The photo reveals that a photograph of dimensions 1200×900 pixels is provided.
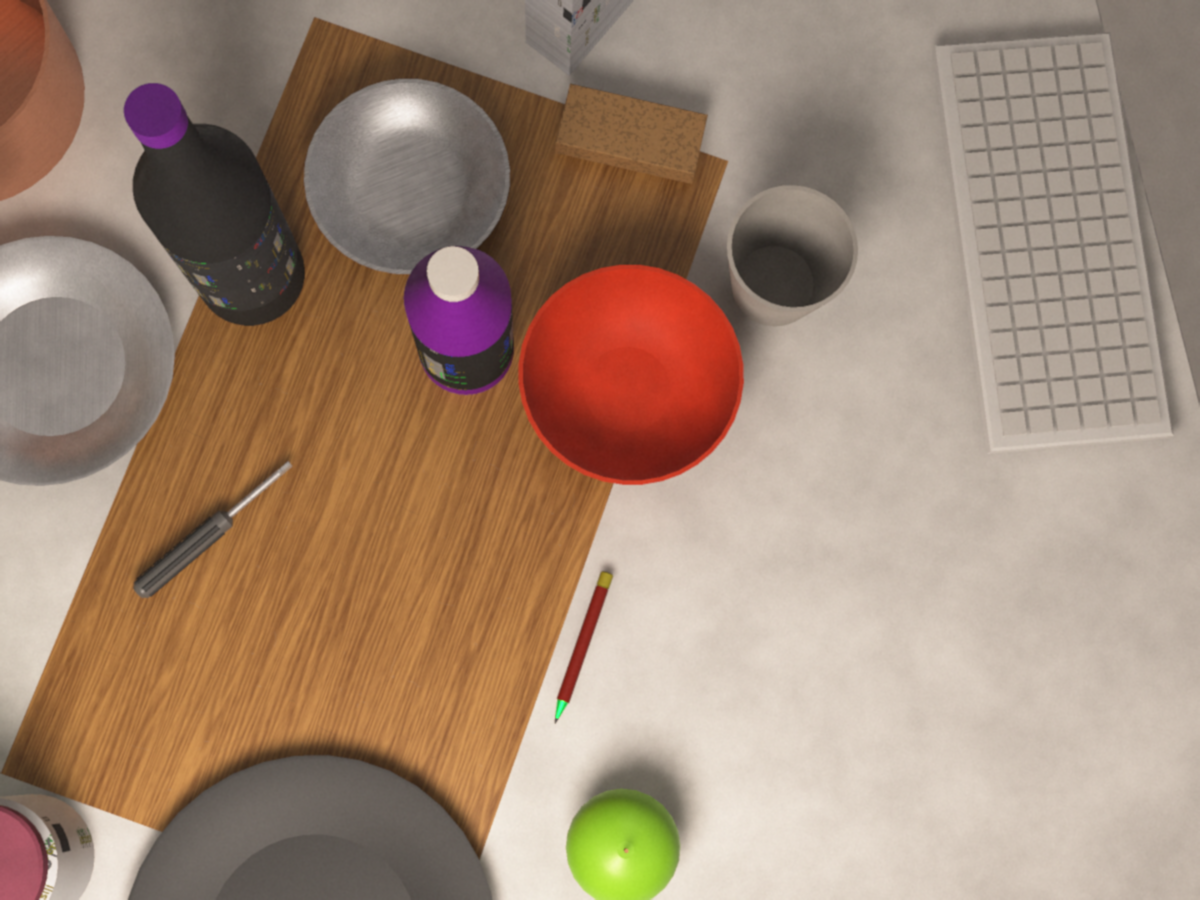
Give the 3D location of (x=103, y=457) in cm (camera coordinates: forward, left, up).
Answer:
(111.6, 33.5, -0.5)

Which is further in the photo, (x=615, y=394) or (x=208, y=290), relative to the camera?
(x=615, y=394)

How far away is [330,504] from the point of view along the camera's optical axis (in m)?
1.136

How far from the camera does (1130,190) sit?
118.4cm

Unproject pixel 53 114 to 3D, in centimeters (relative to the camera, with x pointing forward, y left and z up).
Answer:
(112.5, 37.2, 22.8)

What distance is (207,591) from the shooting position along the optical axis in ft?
3.681

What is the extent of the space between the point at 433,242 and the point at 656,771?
1.304 ft

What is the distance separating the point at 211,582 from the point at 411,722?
166 millimetres

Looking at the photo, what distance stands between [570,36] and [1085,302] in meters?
0.405

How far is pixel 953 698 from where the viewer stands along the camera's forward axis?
112.8cm

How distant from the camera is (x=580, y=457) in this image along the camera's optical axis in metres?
1.120

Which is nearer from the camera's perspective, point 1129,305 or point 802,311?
point 802,311

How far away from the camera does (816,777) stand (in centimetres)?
111.5

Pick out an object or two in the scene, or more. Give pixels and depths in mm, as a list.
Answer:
- bottle (461, 319): 1003 mm

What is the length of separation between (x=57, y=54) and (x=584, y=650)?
1.753 ft

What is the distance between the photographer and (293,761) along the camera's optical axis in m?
1.087

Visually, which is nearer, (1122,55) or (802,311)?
(802,311)

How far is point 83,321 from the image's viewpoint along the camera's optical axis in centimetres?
114.9
